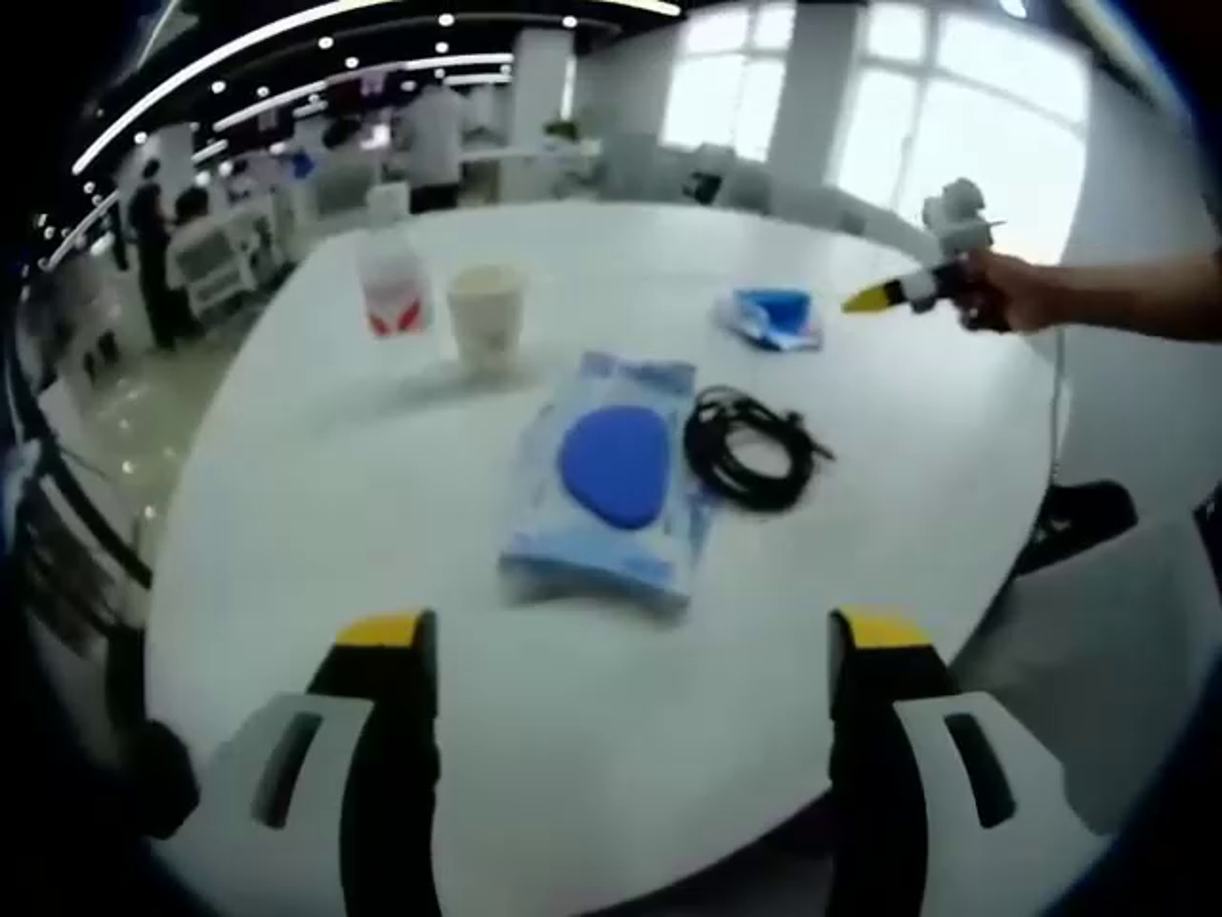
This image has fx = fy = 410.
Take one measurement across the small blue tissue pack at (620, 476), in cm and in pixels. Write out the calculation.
Actual size: about 12.7 cm
Endpoints: (516, 462), (703, 488)
Apparent size = sqrt((703 - 516)^2 + (488 - 462)^2) = 189 px
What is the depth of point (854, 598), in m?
0.226
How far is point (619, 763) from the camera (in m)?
0.149
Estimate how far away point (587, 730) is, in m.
0.160
